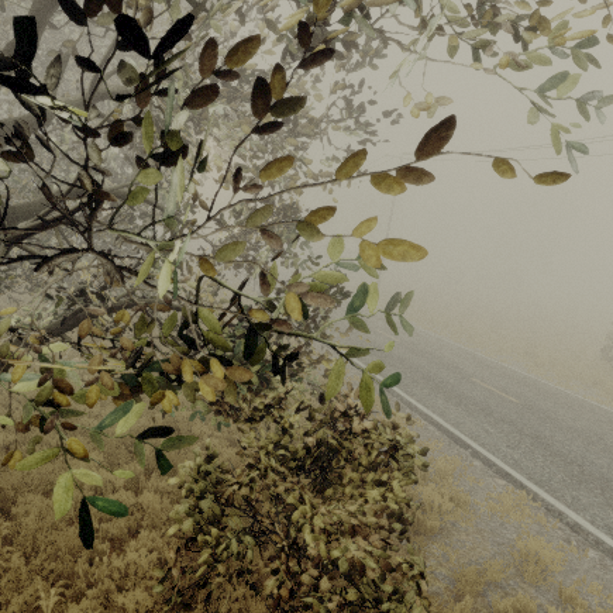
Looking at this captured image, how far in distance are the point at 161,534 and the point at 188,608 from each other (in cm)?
183

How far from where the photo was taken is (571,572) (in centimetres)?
741

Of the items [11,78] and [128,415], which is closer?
[11,78]

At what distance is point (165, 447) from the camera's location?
207cm

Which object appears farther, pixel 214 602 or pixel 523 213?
pixel 523 213

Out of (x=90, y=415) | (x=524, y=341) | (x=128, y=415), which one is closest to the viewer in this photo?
(x=128, y=415)

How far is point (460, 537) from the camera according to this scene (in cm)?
782

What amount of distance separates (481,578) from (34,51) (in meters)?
7.89

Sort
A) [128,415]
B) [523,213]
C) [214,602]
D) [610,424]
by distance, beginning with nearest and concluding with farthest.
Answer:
[128,415] < [214,602] < [610,424] < [523,213]

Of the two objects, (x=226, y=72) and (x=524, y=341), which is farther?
(x=524, y=341)

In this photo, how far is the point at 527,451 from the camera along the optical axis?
11.4 metres

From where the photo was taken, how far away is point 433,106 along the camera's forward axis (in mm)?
3096

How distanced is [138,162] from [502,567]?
7.43 meters

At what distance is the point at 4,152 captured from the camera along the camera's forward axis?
1.99m

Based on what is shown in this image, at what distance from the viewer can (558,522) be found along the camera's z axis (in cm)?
870

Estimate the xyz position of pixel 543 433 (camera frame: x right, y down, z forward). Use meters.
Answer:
(6.25, 3.44, 12.63)

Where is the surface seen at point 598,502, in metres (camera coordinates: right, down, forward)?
(5.73, 3.93, 9.43)

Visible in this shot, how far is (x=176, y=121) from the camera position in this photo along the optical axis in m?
1.77

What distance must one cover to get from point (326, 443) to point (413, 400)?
31.5 feet

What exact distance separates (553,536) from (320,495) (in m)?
5.80
